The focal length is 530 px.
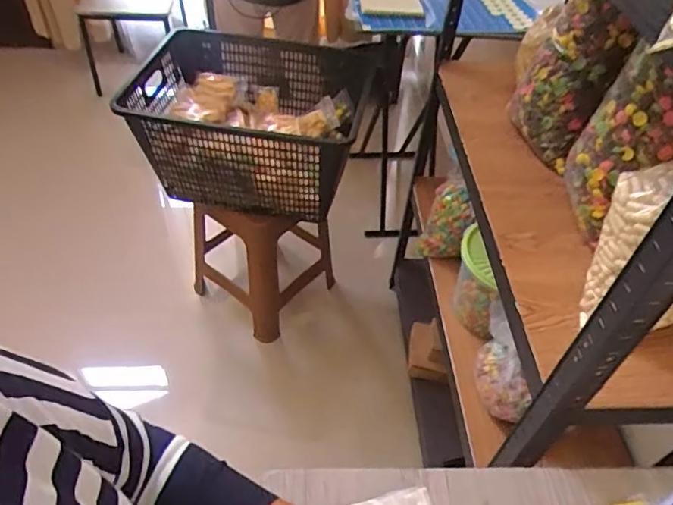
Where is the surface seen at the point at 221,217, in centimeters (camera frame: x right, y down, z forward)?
(-31.7, -9.5, 145.8)

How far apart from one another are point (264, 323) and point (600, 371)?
119.4 centimetres

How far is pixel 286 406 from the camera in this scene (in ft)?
6.345

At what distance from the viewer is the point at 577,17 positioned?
905 mm

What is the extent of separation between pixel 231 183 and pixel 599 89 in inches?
32.51

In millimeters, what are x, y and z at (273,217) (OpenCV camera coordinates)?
(-168, -95, 1417)

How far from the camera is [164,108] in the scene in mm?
1375

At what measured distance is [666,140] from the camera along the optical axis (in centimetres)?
73.2

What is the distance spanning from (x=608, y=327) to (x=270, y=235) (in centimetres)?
105.0

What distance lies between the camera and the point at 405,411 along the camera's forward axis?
6.063ft

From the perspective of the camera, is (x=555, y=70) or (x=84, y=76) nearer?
(x=555, y=70)

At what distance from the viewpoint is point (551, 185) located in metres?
1.008

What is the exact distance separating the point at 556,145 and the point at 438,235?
0.379 m

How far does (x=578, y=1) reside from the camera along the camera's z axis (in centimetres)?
91.7

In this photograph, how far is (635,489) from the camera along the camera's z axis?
0.705 meters

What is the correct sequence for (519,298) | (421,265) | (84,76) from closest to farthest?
(519,298) → (421,265) → (84,76)

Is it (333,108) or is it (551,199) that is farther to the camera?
(333,108)

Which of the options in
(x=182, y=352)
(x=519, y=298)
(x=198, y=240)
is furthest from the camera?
(x=182, y=352)

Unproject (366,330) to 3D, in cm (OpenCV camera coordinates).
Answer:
(10.5, 27.3, 185.3)

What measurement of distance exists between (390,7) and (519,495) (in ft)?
4.292

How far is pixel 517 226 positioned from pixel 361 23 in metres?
0.716

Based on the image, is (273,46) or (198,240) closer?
(273,46)

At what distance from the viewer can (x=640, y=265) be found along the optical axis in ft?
1.650
